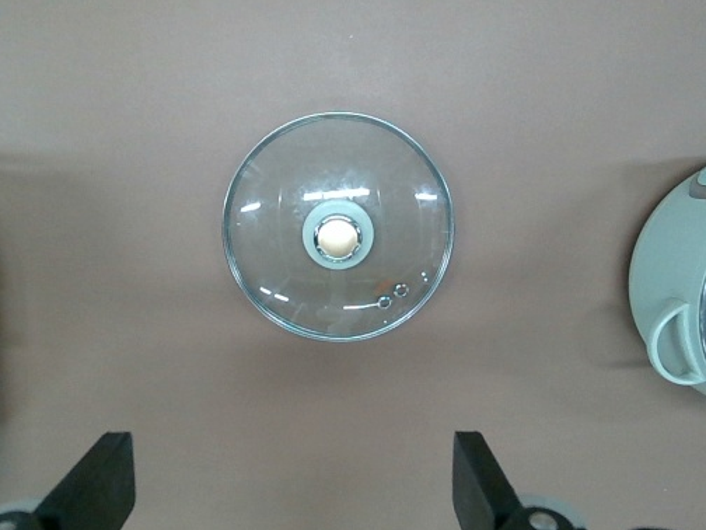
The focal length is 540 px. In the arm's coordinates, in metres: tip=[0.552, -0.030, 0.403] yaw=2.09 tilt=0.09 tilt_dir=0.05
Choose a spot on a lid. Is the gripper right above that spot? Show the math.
Lid: at (339, 222)
Spot straight below the gripper: (334, 238)
Error right in the image: about 0.005 m
Error up in the image: about 0.015 m
Image right, in the arm's axes = (cos(yaw), sin(yaw)) = (cos(2.09), sin(2.09)) = (-0.496, 0.868)
Image up, in the arm's axes = (-sin(yaw), cos(yaw)) = (-0.868, -0.496)
Move = error right * image right + error up * image up = 0.005 * (-0.496, 0.868) + 0.015 * (-0.868, -0.496) = (-0.015, -0.003) m
Target = tip + move = (0.552, -0.030) + (-0.015, -0.003) = (0.537, -0.033) m
Distance to move = sqrt((-0.015)^2 + (-0.003)^2) = 0.015 m
Lined up (within 0.02 m)? 0.015 < 0.02, so yes
